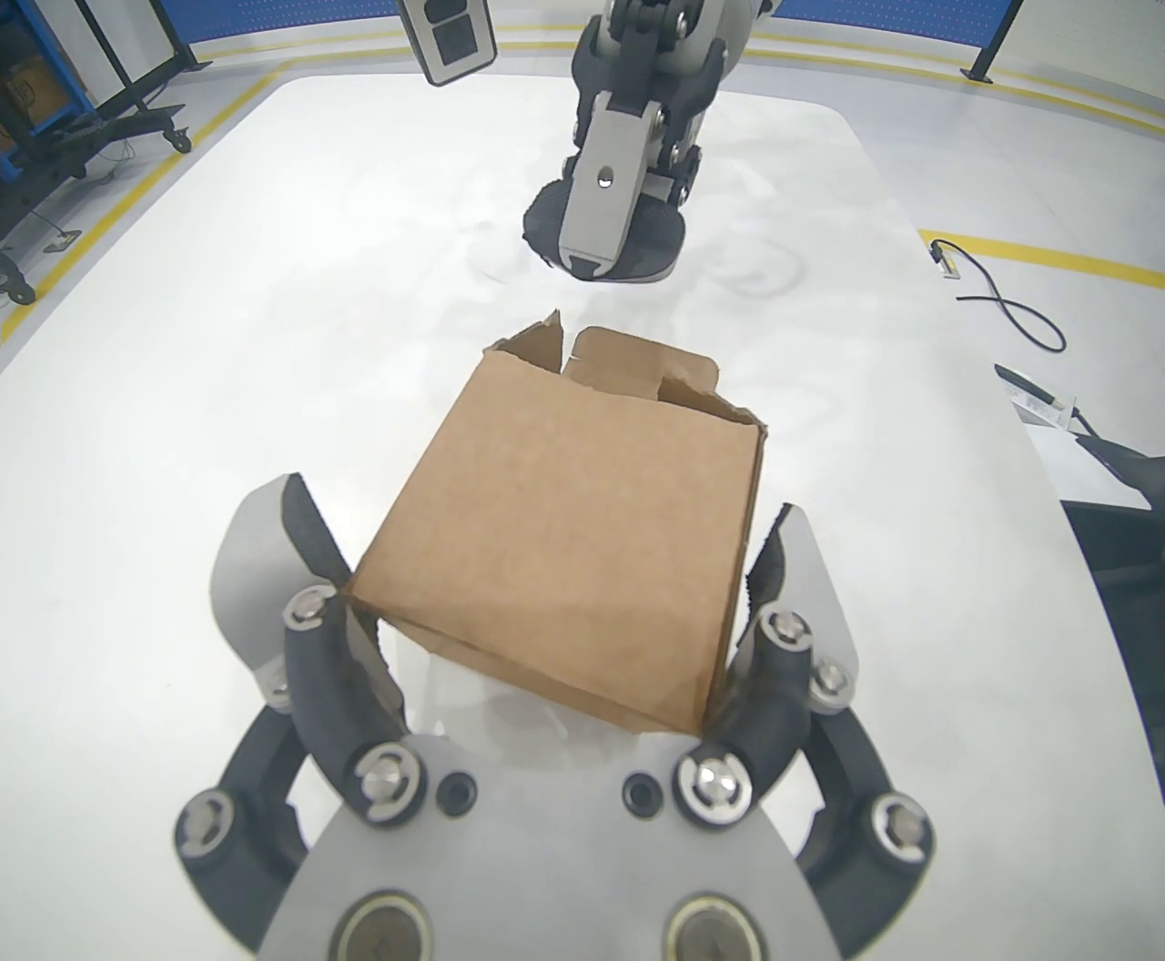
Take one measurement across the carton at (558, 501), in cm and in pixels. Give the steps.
True span ≈ 8.0 cm
Endpoints: (426, 450), (742, 573)
Span in the image = √((742 − 426)² + (573 − 450)²) = 339 px
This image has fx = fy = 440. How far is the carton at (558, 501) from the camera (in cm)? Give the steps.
Depth = focal length × true span / span in the image = 440 × 8.0 / 339 = 10.4 cm
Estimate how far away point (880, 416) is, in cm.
22.2
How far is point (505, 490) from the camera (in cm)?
10.3
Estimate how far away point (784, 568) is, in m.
0.10
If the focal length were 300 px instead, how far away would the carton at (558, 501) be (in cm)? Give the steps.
Depth = focal length × true span / span in the image = 300 × 8.0 / 339 = 7.1 cm
